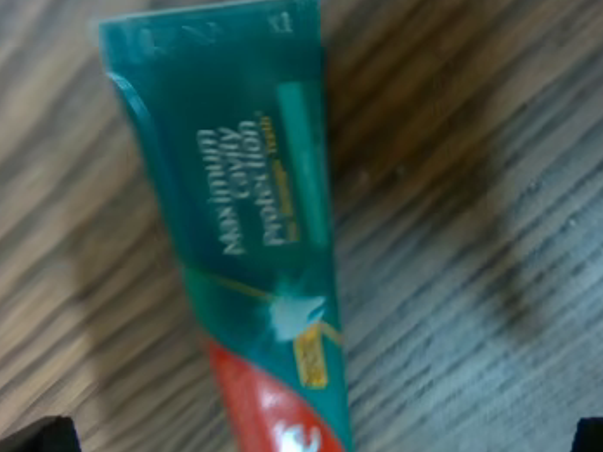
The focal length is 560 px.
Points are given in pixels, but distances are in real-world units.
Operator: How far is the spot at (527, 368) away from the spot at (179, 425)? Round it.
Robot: 0.08 m
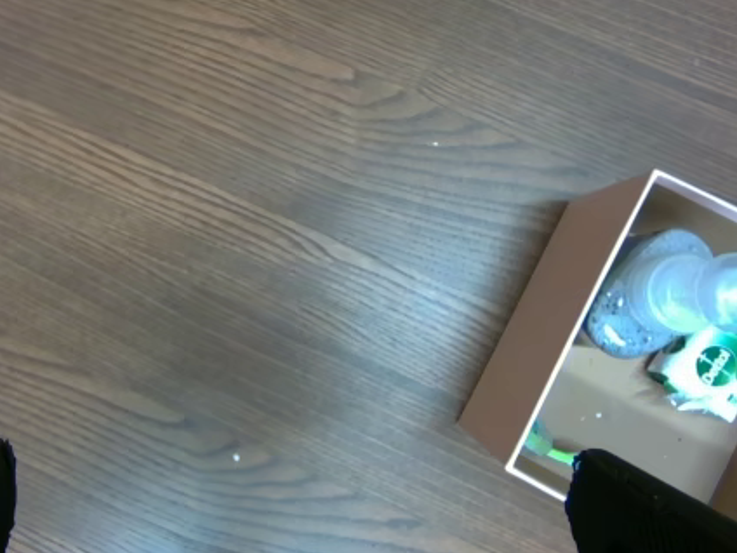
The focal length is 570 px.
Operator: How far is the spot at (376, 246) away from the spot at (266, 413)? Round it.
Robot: 0.14 m
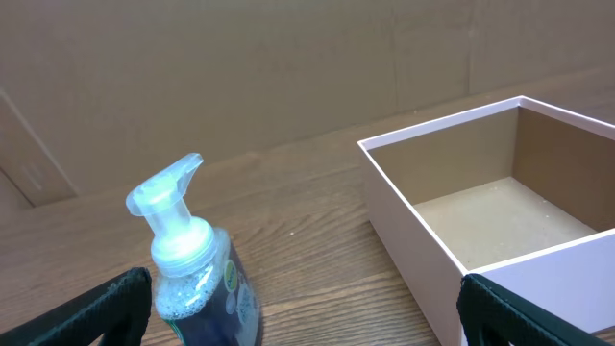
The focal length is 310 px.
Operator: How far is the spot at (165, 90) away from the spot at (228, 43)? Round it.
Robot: 0.14 m
